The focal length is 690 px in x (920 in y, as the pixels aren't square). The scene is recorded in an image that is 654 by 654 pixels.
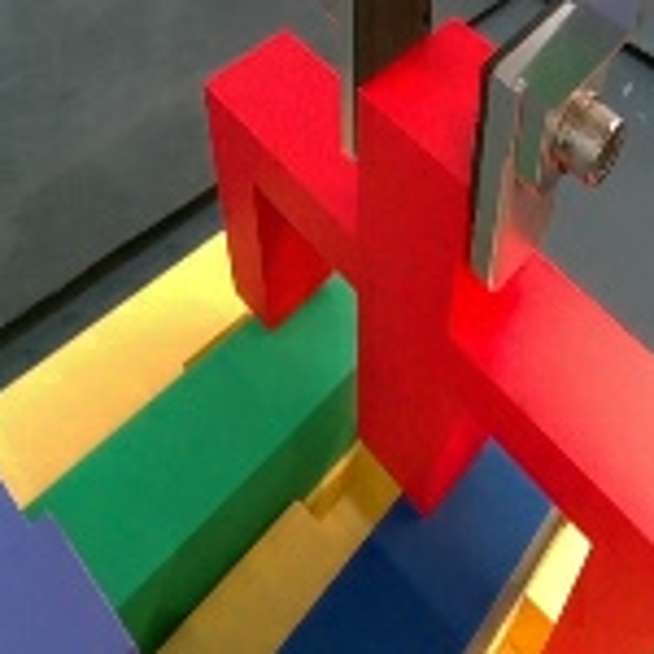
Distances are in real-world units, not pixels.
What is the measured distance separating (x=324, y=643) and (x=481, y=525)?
0.053m

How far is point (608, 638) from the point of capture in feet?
0.493

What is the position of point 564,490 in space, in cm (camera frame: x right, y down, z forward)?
(5.0, 2.6, 14.0)

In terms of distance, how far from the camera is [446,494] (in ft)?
0.665

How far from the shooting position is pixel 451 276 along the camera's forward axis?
0.142 m

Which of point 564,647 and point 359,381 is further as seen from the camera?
point 359,381

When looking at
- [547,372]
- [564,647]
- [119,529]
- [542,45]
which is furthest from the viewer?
[119,529]

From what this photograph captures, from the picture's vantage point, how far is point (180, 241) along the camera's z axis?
38.4cm

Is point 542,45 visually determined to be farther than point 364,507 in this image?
No

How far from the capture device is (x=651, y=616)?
13.5 centimetres

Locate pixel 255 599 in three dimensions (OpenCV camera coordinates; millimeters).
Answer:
(-22, 64, 217)

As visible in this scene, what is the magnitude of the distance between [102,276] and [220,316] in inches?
4.58

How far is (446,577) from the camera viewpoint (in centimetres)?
18.8

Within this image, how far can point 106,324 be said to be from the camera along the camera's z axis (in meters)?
0.274

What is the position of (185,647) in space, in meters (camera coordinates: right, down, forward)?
(-0.042, 0.071, 0.208)

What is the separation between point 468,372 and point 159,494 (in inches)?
3.89

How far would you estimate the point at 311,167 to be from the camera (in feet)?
0.586

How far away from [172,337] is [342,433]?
7.5 cm

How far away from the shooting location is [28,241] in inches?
13.45

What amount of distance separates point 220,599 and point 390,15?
5.64 inches

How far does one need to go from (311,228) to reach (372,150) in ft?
0.138

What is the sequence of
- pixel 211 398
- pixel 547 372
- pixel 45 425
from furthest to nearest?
1. pixel 45 425
2. pixel 211 398
3. pixel 547 372

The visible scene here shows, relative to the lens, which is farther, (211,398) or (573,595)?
(211,398)
